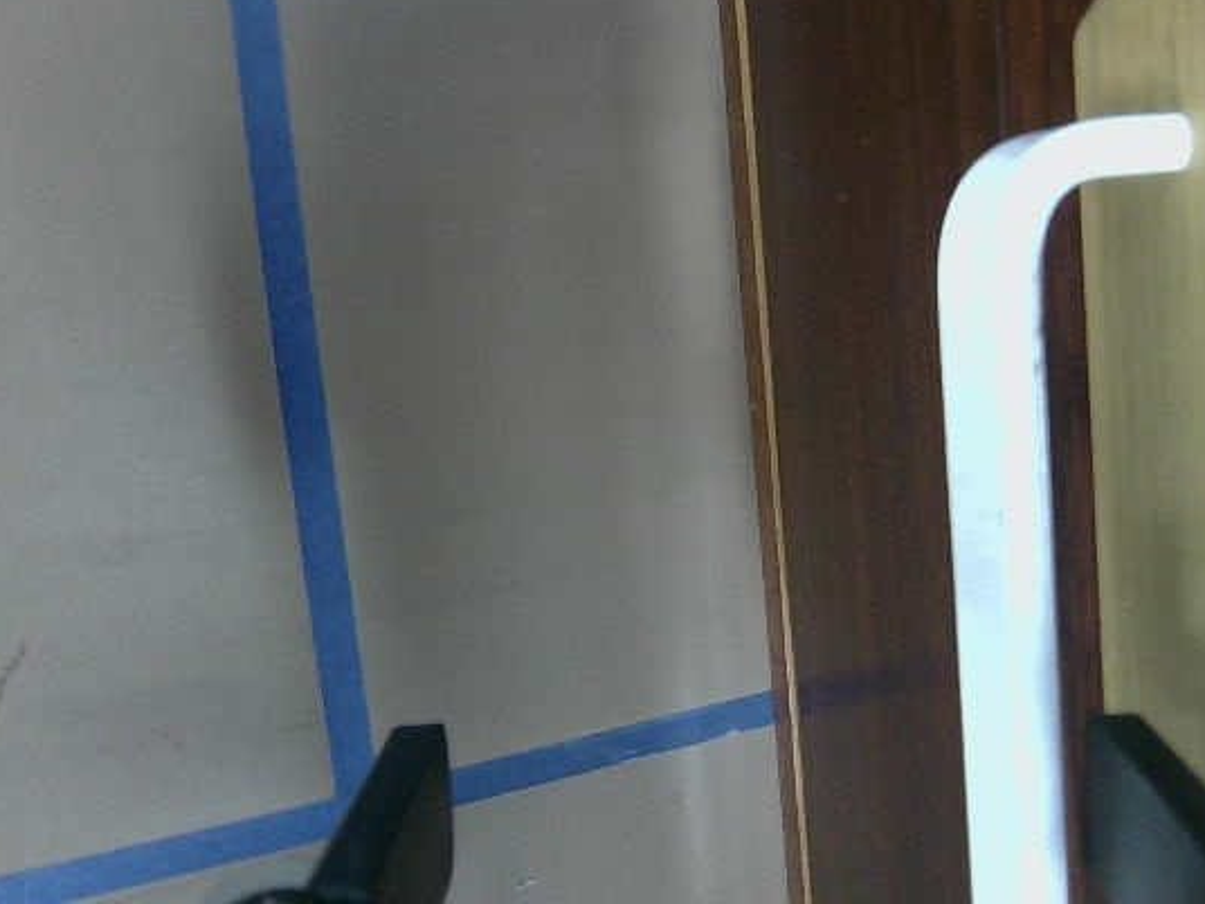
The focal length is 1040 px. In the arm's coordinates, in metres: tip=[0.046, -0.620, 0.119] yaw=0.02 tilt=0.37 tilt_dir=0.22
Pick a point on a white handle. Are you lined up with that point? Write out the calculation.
White handle: at (1001, 500)
Where the gripper would land: (561, 570)
Error right in the picture ≈ 0.016 m
Error up in the picture ≈ 0.043 m
Picture right, in the arm's axes = (cos(yaw), sin(yaw)) = (cos(0.02), sin(0.02)) = (1.000, 0.020)
Picture up, in the arm's axes = (-sin(yaw), cos(yaw)) = (-0.020, 1.000)
Move = error right · picture right + error up · picture up = 0.016 · (1.000, 0.020) + 0.043 · (-0.020, 1.000) = (0.015, 0.043) m
New position = tip + move = (0.046, -0.620) + (0.015, 0.043) = (0.061, -0.577) m
Distance to move = √(0.015² + 0.043²) = 0.046 m
Lined up (within 0.02 m)? 0.046 ≥ 0.02, so no
